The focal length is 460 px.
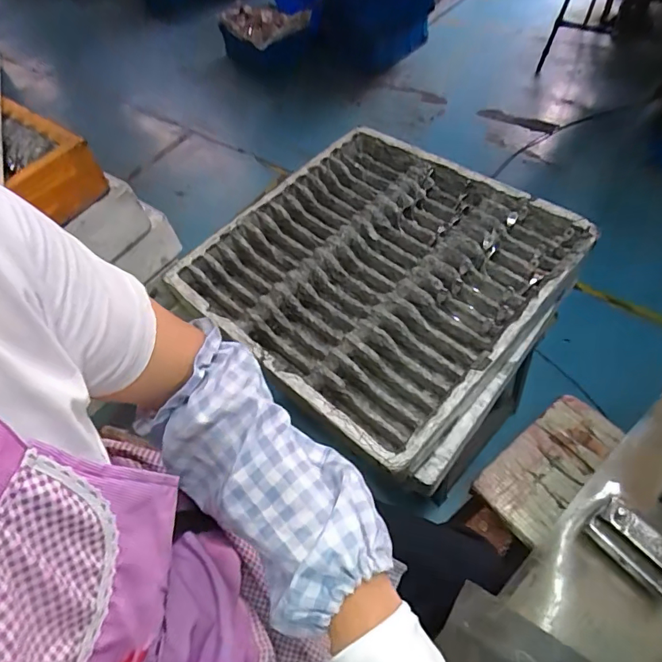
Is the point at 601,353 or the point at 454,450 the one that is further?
the point at 601,353

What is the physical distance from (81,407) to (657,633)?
45.7cm

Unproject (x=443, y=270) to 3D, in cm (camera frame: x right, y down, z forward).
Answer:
(19.0, -10.1, 78.0)

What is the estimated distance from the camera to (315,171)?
3.125 ft

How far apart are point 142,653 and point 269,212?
2.474 feet

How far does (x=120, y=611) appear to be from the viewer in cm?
26.7

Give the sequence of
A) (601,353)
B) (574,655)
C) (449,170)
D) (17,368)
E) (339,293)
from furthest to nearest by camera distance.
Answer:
1. (601,353)
2. (449,170)
3. (339,293)
4. (574,655)
5. (17,368)

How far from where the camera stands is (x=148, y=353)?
32.2cm

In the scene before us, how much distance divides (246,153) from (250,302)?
150.5 centimetres

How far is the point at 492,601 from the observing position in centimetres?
40.1

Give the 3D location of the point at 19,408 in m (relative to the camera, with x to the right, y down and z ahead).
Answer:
(-0.154, 0.038, 0.228)

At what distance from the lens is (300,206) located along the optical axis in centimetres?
92.8

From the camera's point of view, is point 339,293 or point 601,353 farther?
point 601,353

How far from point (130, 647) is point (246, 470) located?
12.6 cm

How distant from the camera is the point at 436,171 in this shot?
3.020 ft

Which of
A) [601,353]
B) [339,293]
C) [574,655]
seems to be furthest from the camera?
[601,353]

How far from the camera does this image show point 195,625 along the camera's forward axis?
376 mm

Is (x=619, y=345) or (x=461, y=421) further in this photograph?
(x=619, y=345)

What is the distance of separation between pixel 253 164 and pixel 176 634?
79.93 inches

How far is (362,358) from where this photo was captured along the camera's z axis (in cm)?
72.1

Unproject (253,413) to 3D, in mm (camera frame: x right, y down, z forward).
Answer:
(-62, 65, 366)

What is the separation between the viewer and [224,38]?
96.38 inches

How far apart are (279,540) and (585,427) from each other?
74.7cm
